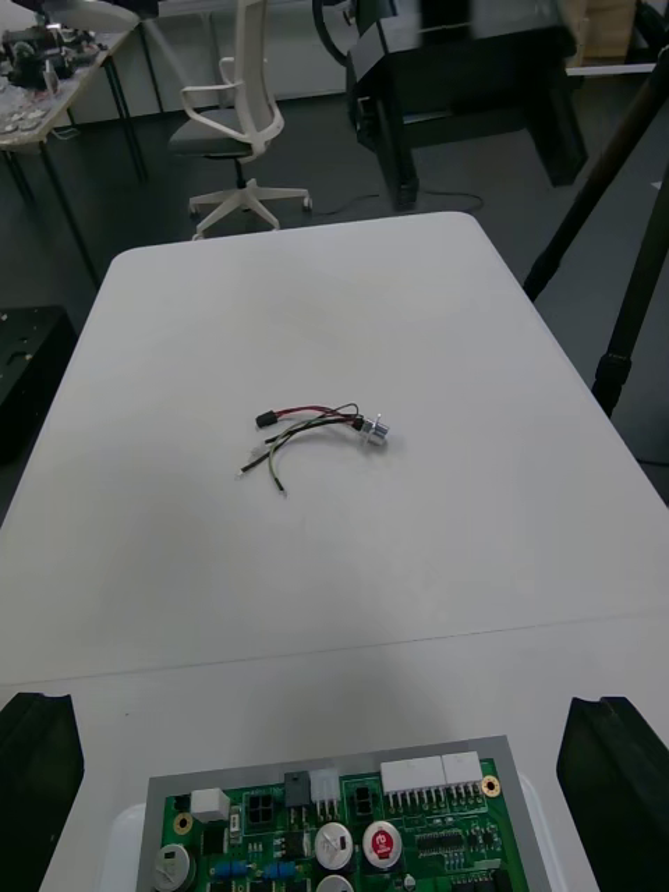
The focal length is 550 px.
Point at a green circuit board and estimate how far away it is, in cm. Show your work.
Position in the image: (470, 838)
Opposite edges: (163, 825), (510, 825)
Span in the image = 510 - 163 = 347 px
Actual span ~ 17.2 cm
Distance = focal length * actual span / span in the image = 550 * 17.2 / 347 = 27.3 cm
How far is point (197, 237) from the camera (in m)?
2.780
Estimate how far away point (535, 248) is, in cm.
254.5
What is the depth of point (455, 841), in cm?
25.9
